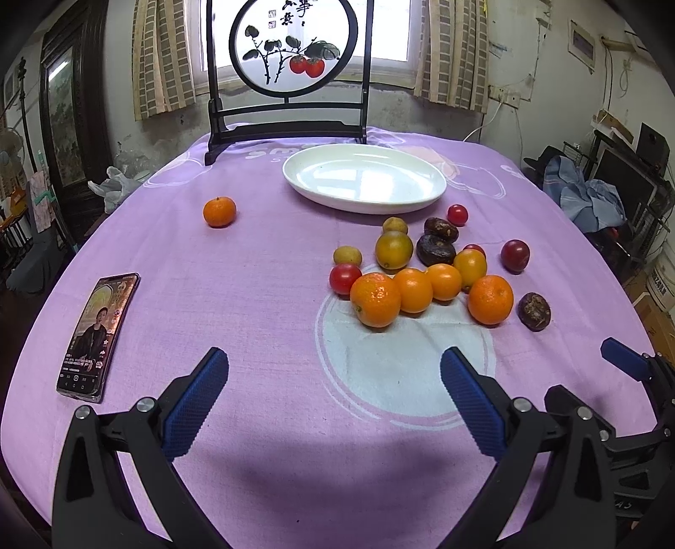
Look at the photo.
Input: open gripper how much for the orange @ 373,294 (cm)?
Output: 3.7 centimeters
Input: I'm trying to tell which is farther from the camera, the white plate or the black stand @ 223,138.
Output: the black stand
